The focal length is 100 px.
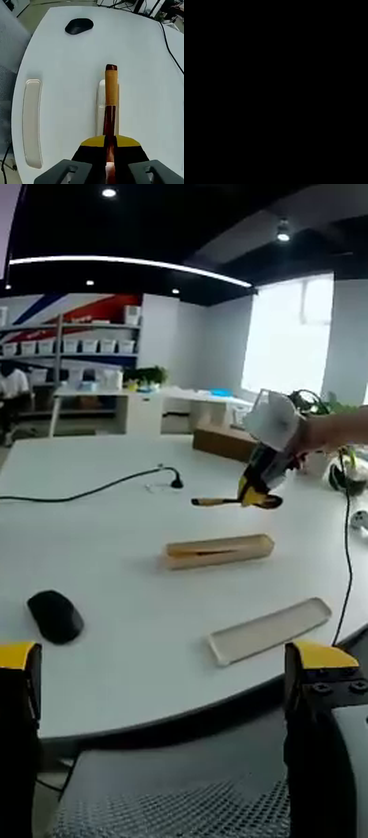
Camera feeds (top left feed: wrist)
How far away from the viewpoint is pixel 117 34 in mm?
334

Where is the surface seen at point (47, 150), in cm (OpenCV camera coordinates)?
(-11.9, 14.9, 22.4)

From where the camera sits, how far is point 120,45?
1.050 ft

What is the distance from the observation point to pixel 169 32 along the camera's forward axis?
1.277 feet

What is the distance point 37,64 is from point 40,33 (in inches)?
5.61

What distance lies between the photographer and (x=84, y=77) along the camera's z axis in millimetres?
281

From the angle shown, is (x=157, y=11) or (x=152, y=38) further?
(x=157, y=11)

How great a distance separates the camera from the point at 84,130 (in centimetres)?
24.5

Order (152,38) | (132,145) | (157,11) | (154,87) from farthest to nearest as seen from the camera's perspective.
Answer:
(157,11) > (152,38) > (154,87) > (132,145)

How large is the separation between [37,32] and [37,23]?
1.566 meters

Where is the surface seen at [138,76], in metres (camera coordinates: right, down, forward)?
(0.139, -0.048, 0.293)

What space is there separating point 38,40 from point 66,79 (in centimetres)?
19.7

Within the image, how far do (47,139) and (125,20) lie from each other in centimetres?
52.6

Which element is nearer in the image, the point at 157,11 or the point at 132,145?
the point at 132,145

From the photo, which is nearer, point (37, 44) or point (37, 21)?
point (37, 44)

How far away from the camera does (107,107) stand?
0.122 m

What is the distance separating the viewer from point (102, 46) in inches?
12.33

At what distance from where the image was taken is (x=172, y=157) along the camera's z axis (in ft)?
0.737

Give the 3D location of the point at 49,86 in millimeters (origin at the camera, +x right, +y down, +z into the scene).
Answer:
(-117, -14, 269)

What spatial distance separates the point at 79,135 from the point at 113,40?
31.2cm

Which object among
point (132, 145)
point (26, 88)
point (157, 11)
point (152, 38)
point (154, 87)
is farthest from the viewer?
point (157, 11)

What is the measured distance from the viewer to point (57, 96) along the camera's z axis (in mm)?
263

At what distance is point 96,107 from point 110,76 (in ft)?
0.475
